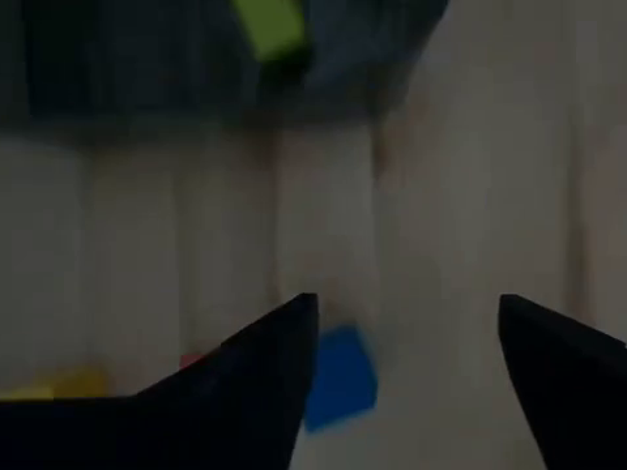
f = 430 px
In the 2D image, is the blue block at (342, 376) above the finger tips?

No.

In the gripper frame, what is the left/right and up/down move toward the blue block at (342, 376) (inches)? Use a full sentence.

The alignment correction needed for the blue block at (342, 376) in the gripper's own frame is 0.9 inches left and 2.1 inches down.

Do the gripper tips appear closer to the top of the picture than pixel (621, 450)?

Yes.

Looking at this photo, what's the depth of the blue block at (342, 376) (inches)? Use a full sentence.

From where the picture was taken, the blue block at (342, 376) is about 6.5 inches away.

